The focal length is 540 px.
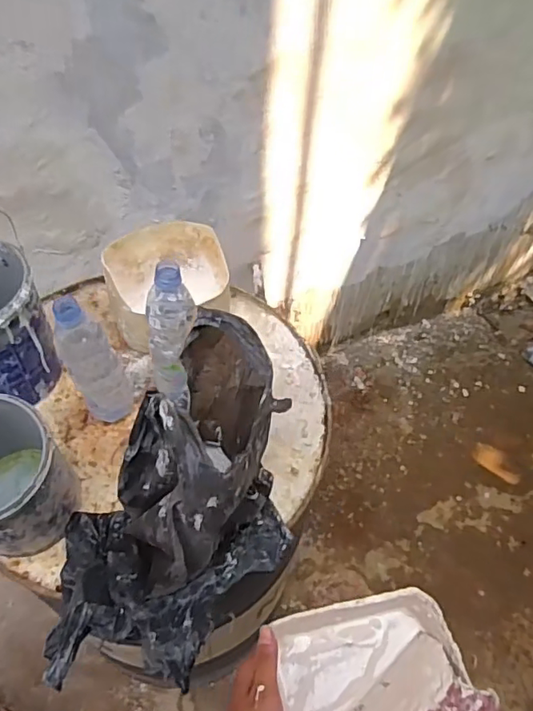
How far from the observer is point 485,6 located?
1.32 m

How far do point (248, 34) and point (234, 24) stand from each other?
0.04 m

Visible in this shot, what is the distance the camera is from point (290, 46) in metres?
1.18

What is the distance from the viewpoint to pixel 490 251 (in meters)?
2.18

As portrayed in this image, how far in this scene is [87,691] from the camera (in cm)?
133.2

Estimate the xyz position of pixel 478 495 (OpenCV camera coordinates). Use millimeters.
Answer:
(700, 479, 1805)

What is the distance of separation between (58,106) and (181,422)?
83.8 cm

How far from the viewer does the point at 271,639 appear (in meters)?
0.48

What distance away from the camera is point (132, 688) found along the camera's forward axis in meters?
1.35

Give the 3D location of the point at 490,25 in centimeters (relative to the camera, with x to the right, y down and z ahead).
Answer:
(51.5, -75.0, 136.3)

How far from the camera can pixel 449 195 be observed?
1761 mm

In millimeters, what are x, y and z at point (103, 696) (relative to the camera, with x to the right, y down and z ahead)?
(-427, 901, 1330)

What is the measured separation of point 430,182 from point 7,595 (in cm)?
172.5

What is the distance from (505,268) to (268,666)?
219.7cm

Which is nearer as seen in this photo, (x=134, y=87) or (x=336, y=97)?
(x=134, y=87)

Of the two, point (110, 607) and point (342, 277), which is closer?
point (110, 607)

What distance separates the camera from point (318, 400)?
858 millimetres

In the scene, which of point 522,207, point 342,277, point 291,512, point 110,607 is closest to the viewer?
point 110,607

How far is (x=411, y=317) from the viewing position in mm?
2247

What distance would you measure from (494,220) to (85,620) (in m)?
1.93

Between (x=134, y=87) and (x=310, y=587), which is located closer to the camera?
(x=134, y=87)

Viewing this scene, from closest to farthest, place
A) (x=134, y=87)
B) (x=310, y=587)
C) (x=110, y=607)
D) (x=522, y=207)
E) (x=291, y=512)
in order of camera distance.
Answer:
(x=110, y=607) → (x=291, y=512) → (x=134, y=87) → (x=310, y=587) → (x=522, y=207)

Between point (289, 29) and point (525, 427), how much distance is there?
153.7cm
